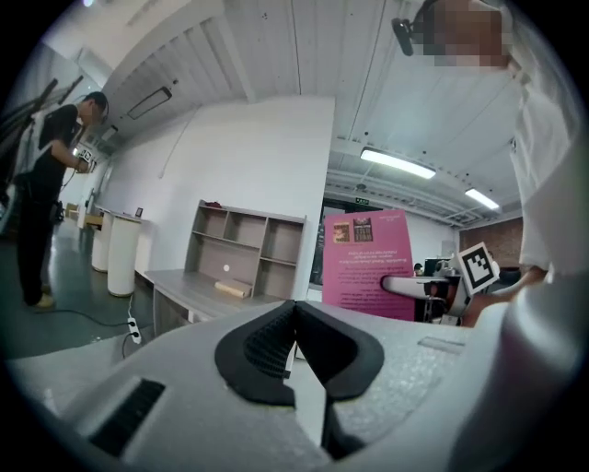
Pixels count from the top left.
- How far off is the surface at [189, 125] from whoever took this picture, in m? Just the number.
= 1.37
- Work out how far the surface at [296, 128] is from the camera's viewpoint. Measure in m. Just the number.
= 1.18
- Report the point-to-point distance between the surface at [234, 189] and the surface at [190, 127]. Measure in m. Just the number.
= 1.41
